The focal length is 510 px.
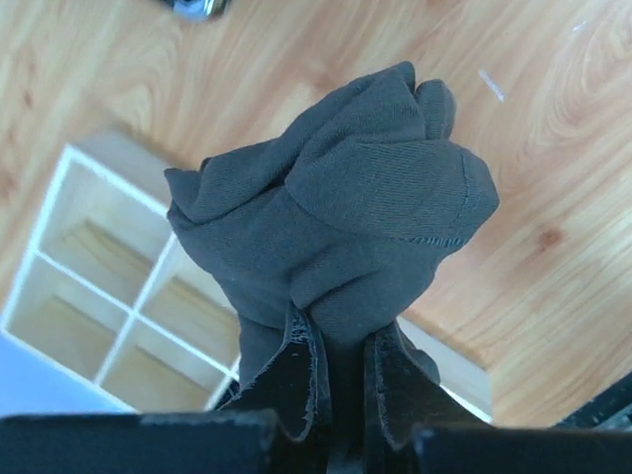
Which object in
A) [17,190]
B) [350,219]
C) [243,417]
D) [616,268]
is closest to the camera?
[243,417]

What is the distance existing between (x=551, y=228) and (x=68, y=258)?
1.042 feet

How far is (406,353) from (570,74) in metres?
0.253

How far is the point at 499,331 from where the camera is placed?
0.349m

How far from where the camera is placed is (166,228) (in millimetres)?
374

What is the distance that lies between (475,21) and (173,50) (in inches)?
7.29

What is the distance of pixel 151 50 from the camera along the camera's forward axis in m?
0.334

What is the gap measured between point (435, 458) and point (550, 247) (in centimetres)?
32.3

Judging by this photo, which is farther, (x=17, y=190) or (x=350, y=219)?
(x=17, y=190)

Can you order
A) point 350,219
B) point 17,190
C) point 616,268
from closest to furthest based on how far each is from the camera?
point 350,219, point 616,268, point 17,190

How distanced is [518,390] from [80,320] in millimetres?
343

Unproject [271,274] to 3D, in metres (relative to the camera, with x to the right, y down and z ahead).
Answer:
(-0.010, 0.009, 0.121)

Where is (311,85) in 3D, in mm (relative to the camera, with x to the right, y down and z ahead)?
(-2, -94, 320)

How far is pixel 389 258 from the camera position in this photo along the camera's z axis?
11.6cm

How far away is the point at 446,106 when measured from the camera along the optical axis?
0.128 meters

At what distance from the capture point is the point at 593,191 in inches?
11.96

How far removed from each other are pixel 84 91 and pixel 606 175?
34.1cm

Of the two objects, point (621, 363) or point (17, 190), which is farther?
point (17, 190)

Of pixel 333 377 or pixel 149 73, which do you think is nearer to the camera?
pixel 333 377

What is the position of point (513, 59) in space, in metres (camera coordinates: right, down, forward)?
(0.115, -0.103, 0.290)

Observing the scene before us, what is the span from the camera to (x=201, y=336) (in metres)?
0.356

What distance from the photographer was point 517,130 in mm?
302

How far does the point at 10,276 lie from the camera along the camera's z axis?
16.63 inches
